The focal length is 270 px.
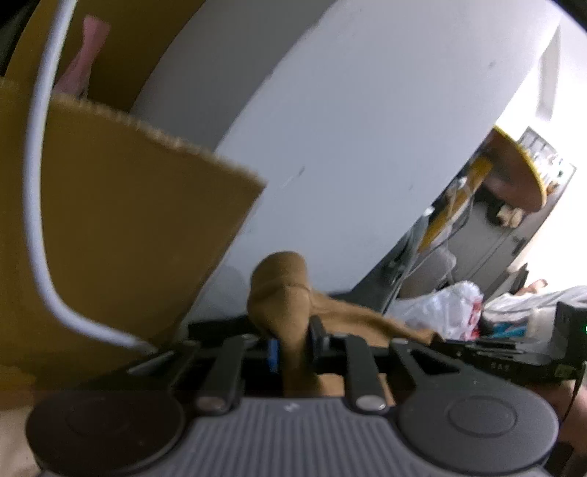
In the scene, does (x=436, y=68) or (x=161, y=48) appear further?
(x=161, y=48)

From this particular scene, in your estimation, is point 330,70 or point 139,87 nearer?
point 330,70

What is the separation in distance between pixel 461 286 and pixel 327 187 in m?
0.595

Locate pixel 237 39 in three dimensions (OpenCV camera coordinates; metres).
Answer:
(-0.041, -0.168, 0.156)

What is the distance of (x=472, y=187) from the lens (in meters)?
0.798

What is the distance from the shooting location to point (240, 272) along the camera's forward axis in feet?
0.727

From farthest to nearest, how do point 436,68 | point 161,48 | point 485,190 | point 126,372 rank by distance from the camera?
point 485,190 → point 161,48 → point 436,68 → point 126,372

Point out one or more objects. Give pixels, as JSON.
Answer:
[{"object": "white cable", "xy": [35, 184]}, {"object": "soft tan-brown fleece garment", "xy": [283, 294]}]

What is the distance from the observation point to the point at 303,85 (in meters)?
0.138

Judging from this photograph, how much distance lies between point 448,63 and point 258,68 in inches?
6.74

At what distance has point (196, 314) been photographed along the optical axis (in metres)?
0.206

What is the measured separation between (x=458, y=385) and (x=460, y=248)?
2.630 metres

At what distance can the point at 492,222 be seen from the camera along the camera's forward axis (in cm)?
197.5

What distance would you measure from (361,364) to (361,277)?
237 millimetres

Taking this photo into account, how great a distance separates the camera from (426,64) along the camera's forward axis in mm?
156

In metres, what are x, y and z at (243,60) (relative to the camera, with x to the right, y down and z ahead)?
(-0.031, -0.130, 0.142)

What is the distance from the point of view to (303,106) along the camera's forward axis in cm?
14.8

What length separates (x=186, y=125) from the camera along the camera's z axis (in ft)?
0.573
